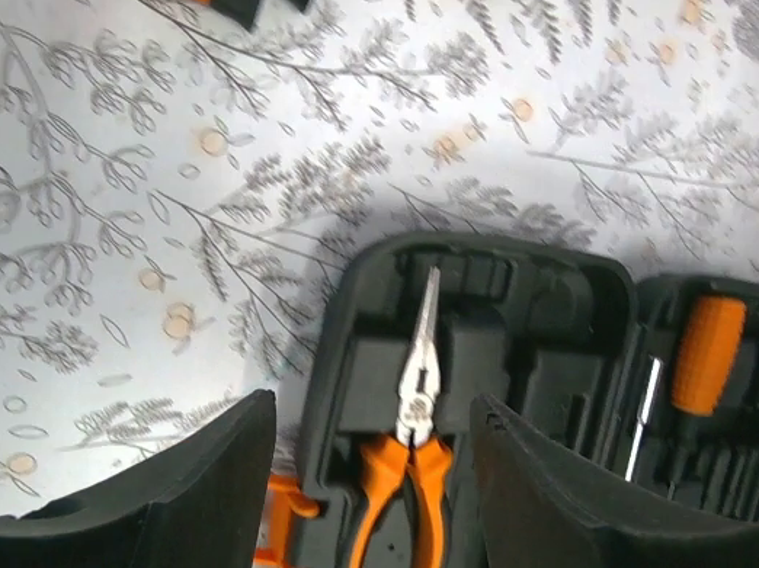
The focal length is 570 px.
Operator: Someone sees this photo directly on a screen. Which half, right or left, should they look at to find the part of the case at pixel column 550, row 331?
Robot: Right
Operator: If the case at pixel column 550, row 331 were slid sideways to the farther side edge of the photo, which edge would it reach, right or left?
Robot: Left
